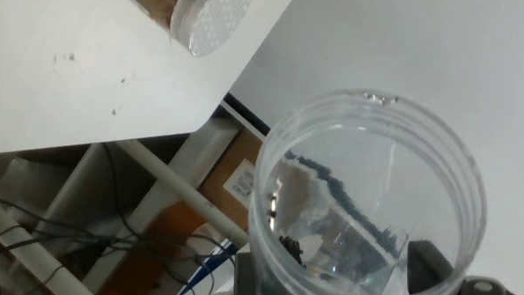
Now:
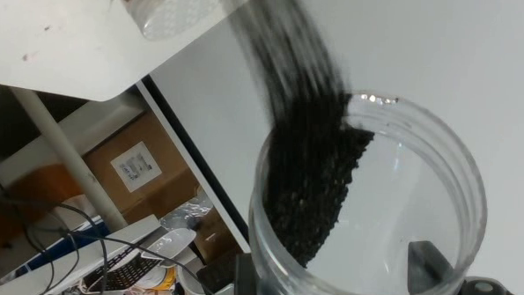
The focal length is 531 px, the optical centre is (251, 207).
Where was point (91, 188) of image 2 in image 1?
[211, 214]
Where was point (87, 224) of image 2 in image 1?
[218, 249]
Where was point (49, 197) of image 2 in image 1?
[179, 232]
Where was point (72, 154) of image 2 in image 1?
[187, 189]
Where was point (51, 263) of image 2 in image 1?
[192, 289]
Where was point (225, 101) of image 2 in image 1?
[310, 95]
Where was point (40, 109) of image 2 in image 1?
[150, 157]
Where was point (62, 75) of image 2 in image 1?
[151, 118]
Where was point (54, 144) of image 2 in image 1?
[169, 184]
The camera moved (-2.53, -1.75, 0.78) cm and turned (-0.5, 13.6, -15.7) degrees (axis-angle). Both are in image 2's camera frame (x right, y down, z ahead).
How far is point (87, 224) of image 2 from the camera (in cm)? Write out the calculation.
Same point in image 1: (218, 249)
Lens distortion: small
Without the rotation = (218, 249) rotated by (0.5, -13.6, 15.7) degrees = (79, 217)
Disparity in x = 79 - 87 = -8 px, too small to triangulate
Depth by eye ≈ 125.5 cm
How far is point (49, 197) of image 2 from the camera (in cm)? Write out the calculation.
Same point in image 1: (179, 232)
Lens distortion: small
Without the rotation = (179, 232) rotated by (0.5, -13.6, 15.7) degrees = (42, 189)
Disparity in y = 189 - 197 = -8 px, too small to triangulate
Depth by eye ≈ 124.6 cm
